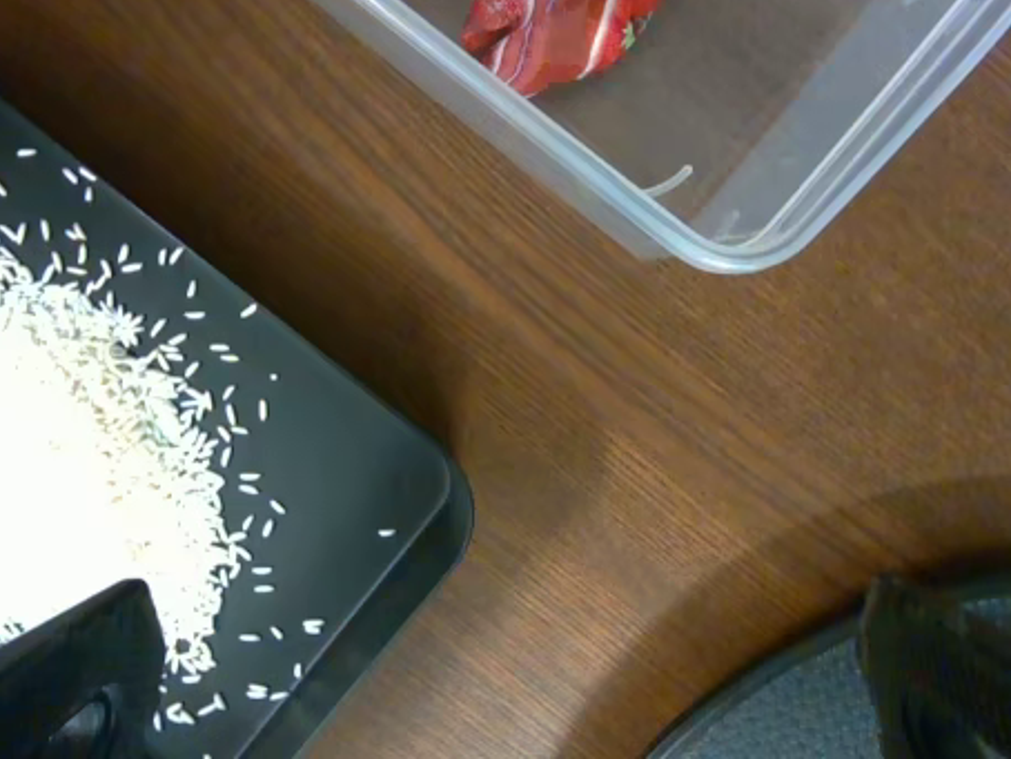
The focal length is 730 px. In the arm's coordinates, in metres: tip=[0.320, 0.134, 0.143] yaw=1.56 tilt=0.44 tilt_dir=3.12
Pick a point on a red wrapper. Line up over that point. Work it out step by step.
Red wrapper: pixel (562, 10)
Spot straight below the gripper: (512, 450)
Error right in the picture ~ 0.014 m
Error up in the picture ~ 0.137 m
Picture right, in the arm's axes = (cos(yaw), sin(yaw)) = (cos(1.56), sin(1.56)) = (0.011, 1.000)
Picture up, in the arm's axes = (-sin(yaw), cos(yaw)) = (-1.000, 0.011)
Move = error right * picture right + error up * picture up = 0.014 * (0.011, 1.000) + 0.137 * (-1.000, 0.011) = (-0.137, 0.016) m
Goal = tip + move = (0.320, 0.134) + (-0.137, 0.016) = (0.183, 0.150) m
Length of the move = sqrt((-0.137)**2 + 0.016**2) = 0.138 m
Lined up already (within 0.02 m)? 0.138 >= 0.02, so no
